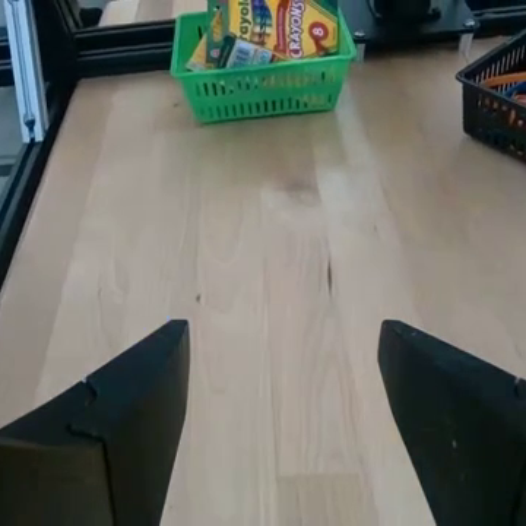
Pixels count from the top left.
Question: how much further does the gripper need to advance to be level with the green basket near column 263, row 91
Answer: Approx. 33.5 cm.

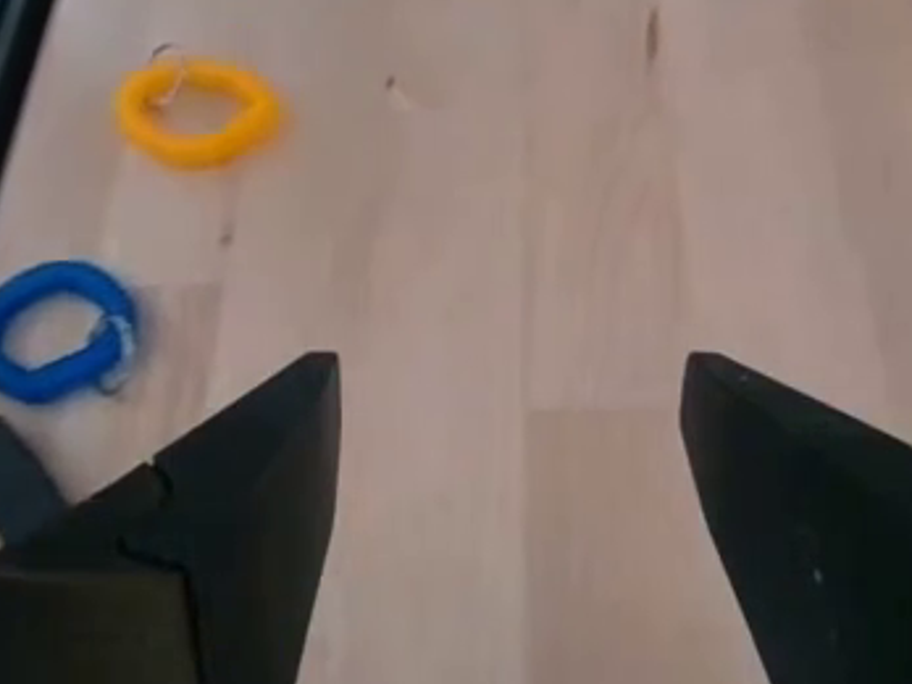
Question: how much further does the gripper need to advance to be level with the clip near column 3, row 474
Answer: Approx. 10.5 cm.

